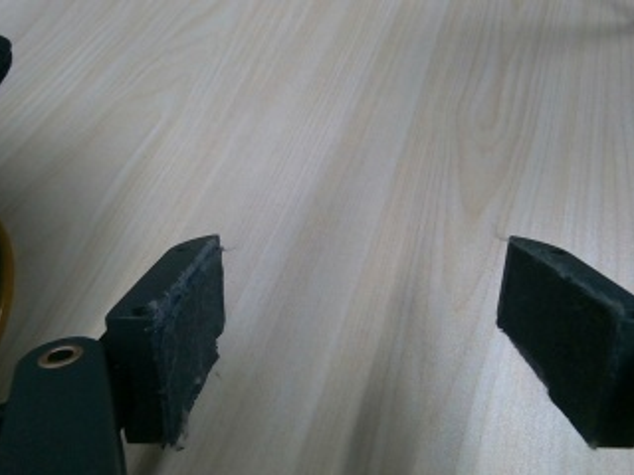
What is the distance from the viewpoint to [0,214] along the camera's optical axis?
196 mm

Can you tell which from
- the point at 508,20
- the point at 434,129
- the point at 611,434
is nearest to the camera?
the point at 611,434

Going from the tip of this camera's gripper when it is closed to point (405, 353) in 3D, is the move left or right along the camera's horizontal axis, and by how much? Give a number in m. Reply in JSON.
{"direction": "right", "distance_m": 0.020}

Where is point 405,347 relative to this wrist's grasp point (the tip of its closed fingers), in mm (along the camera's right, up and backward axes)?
(20, -32, -41)

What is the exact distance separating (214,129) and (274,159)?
38 mm

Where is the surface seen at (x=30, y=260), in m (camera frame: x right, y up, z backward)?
(-0.121, -0.010, -0.183)

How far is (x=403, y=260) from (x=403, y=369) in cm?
4.3

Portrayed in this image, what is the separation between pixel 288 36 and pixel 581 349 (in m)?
0.23

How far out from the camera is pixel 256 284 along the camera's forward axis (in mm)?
171

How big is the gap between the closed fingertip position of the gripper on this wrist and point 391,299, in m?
0.06

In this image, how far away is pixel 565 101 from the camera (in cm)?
21.2

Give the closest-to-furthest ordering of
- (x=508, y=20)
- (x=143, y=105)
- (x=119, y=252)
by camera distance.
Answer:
1. (x=119, y=252)
2. (x=143, y=105)
3. (x=508, y=20)

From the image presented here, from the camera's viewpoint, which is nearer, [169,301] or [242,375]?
[169,301]

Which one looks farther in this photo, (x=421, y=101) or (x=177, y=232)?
(x=421, y=101)

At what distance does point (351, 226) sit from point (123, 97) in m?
0.15

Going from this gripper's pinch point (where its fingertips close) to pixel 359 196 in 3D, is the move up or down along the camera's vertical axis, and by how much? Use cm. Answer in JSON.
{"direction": "up", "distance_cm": 2.5}

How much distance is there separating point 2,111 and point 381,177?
20.6 cm

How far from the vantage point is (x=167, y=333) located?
72 millimetres

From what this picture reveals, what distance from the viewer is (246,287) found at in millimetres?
170

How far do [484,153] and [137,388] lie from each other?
17.8 centimetres

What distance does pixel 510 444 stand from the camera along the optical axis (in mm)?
135

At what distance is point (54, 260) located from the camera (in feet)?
0.60

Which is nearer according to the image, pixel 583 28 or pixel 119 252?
pixel 119 252

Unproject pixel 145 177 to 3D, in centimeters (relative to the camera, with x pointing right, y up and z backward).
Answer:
(-8.0, 2.8, -20.3)

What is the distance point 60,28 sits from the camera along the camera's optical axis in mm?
270

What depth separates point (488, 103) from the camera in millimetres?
214

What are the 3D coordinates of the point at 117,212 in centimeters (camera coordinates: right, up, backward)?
(-8.9, 1.1, -19.3)
